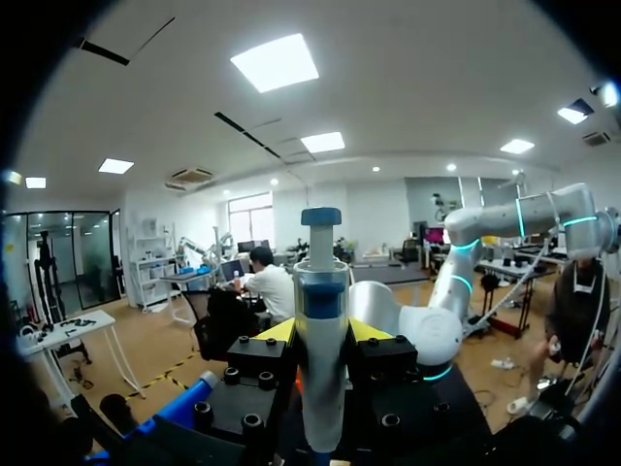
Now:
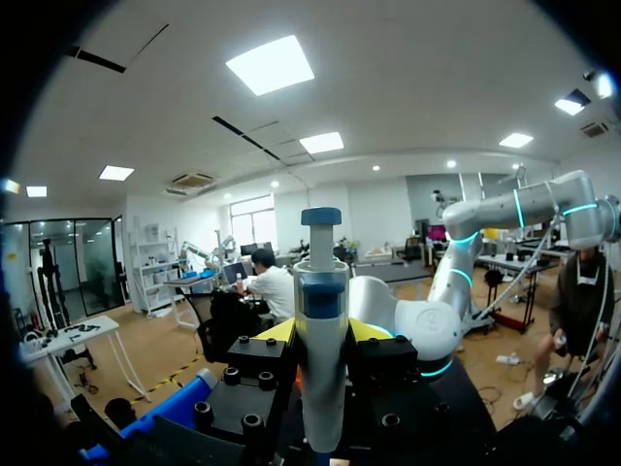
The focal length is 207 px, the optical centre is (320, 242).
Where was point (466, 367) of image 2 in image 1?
[462, 370]
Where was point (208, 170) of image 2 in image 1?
[207, 166]
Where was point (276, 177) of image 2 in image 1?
[275, 175]
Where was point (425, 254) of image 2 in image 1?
[422, 257]
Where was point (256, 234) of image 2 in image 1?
[254, 231]
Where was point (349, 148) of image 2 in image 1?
[350, 148]
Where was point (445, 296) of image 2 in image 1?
[446, 302]
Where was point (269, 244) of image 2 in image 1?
[266, 242]
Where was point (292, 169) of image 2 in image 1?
[292, 167]
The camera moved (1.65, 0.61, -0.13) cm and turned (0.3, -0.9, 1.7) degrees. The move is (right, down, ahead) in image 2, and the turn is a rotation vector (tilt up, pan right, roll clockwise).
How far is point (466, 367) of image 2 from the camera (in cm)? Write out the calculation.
Same point in image 1: (462, 370)
Lens distortion: too large to triangulate
Depth by eye ≈ 116.2 cm
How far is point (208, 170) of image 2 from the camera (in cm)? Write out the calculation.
Same point in image 1: (207, 166)
Lens distortion: too large to triangulate
Depth by eye ≈ 323.2 cm
